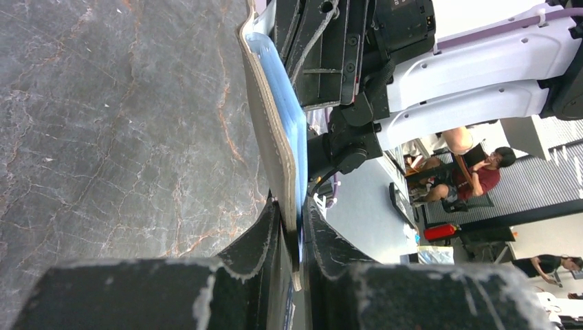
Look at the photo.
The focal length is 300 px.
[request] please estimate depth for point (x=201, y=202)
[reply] 0.321 m.
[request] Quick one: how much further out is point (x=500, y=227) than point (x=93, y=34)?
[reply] 3.417 m.
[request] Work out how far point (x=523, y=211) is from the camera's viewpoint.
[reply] 3.650 m.
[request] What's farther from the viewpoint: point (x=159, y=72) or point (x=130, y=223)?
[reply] Point (x=159, y=72).
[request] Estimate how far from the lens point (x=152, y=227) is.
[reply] 0.269 m.
